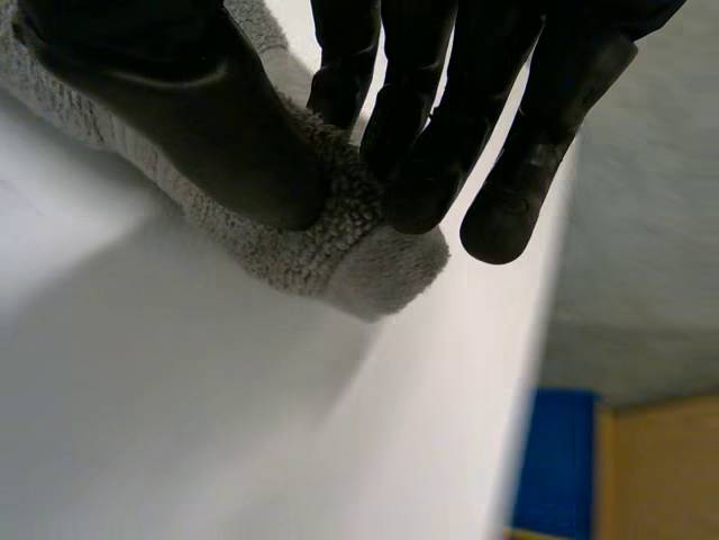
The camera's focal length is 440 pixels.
If I'm looking through this camera, how far away is point (584, 145)? (Unit: cm) Just the number.
66.3

If I'm looking through this camera, how far away is point (670, 32)? (Unit: cm) Just the number.
54.3

If I'm looking through this camera, how far away is point (626, 124)? (Unit: cm) Just the number.
62.3

If I'm looking through this camera, how far away is point (71, 155)? (Unit: cm) Just the number.
15.7

If I'm looking through this camera, how far away is point (297, 307)? (Unit: cm) Just the number.
23.3

